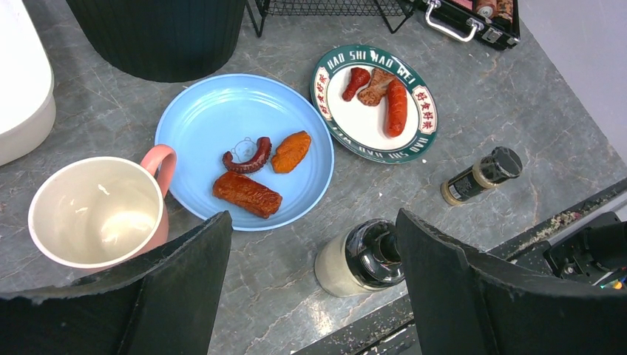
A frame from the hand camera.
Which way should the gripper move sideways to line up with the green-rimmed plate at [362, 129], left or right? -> Right.
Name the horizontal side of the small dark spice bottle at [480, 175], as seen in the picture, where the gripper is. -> Left.
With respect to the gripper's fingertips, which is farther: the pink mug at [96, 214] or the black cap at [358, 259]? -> The pink mug.
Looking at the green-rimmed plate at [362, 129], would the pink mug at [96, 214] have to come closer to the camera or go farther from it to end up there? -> Farther.
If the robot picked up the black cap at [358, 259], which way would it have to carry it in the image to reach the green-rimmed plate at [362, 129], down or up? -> Up.
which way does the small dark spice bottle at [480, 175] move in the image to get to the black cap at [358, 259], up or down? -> Down.
